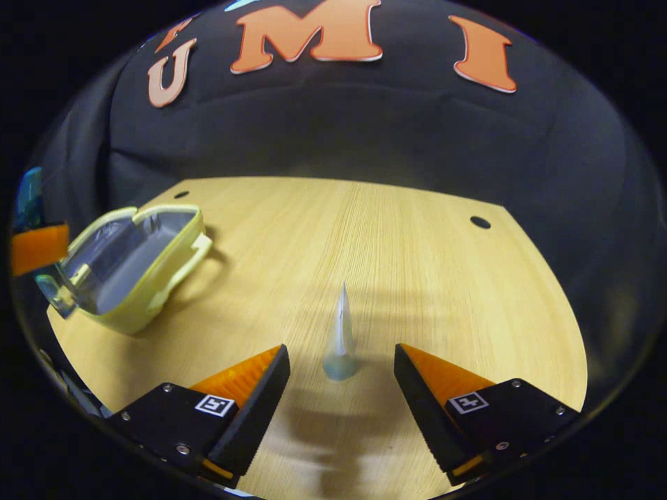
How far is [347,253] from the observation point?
1.074 ft

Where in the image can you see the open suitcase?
(126,263)

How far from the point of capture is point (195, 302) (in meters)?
0.256

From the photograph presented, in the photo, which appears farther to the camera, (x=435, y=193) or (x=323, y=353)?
(x=435, y=193)

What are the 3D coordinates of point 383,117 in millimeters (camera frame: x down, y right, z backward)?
(-328, 108, -394)

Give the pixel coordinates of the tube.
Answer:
(341, 340)

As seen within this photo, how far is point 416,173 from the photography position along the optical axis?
482 mm

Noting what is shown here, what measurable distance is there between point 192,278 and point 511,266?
0.518 m

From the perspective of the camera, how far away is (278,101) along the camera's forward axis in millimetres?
405

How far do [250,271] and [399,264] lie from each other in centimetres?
21.2

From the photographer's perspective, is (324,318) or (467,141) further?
(467,141)

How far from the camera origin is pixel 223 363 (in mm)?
189

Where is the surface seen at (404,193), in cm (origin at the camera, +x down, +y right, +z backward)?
(-15.2, 16.7, -49.1)

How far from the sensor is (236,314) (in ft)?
0.801

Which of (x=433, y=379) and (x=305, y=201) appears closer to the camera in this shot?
(x=433, y=379)

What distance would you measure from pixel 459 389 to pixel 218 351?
23.3cm

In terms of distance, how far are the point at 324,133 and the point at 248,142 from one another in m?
0.217

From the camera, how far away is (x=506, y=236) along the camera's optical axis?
1.159 feet

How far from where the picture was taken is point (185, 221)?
0.357 m
